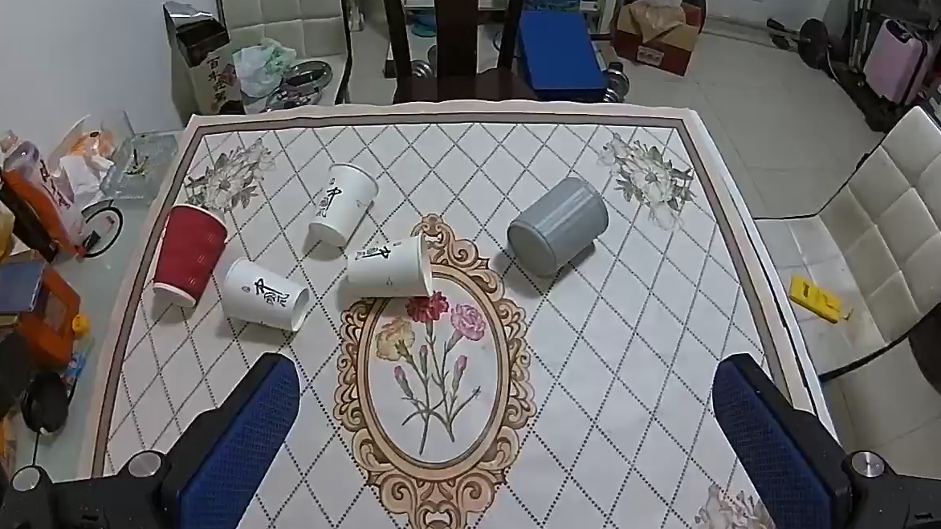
<question>Depth of the red paper cup seen at x=195, y=233 from the viewer, in inches?</question>
<answer>20.7 inches</answer>
<question>Depth of the grey cup seen at x=570, y=215 from the viewer, in inches?</question>
<answer>22.4 inches</answer>
<question>How wide does the hand have to open to take the grey cup seen at x=570, y=215, in inches?</question>
<answer>3.1 inches</answer>
<question>What is the true length of the grey cup seen at x=570, y=215, not its size in pixels, in inches?</question>
<answer>4.9 inches</answer>
